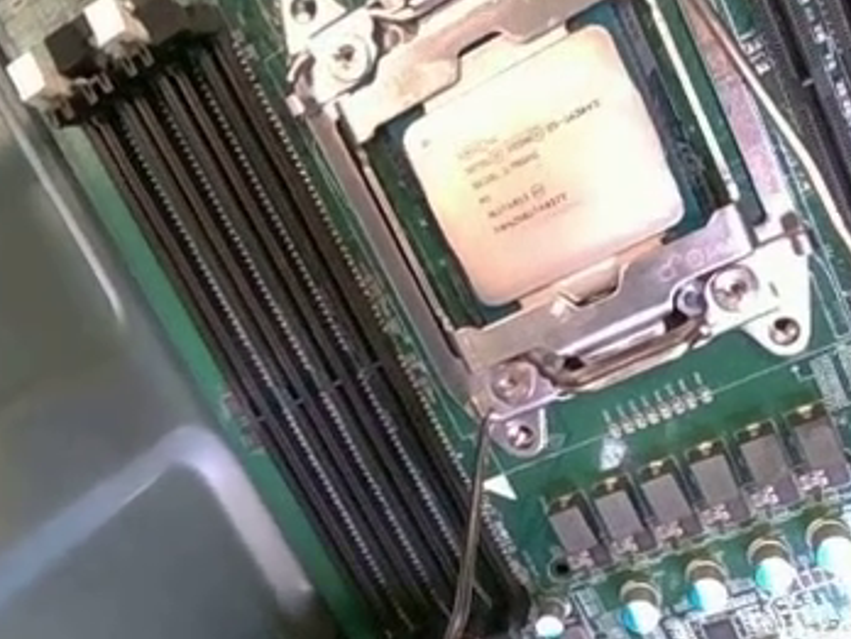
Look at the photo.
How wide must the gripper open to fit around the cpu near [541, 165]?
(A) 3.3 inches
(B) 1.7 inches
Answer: B
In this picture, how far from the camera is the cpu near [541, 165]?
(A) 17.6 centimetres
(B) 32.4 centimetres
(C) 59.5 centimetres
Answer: A
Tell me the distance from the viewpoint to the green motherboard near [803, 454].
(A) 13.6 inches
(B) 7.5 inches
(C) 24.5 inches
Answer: B
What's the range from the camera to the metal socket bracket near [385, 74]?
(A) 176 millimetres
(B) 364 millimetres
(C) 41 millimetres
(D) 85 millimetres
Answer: A
